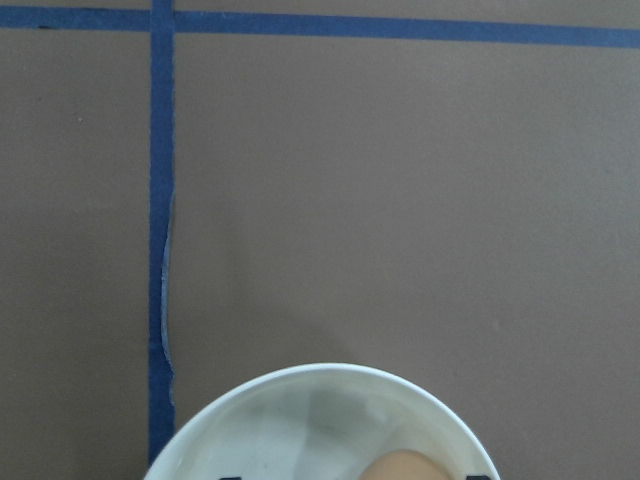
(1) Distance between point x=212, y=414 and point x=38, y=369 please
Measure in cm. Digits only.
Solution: 8.1
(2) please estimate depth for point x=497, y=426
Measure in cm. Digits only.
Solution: 19.9
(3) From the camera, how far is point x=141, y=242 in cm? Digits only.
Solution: 18.9
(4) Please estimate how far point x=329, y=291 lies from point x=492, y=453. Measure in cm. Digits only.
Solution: 9.8
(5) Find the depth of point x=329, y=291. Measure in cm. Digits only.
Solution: 19.6
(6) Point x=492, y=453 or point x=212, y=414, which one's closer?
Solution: point x=212, y=414
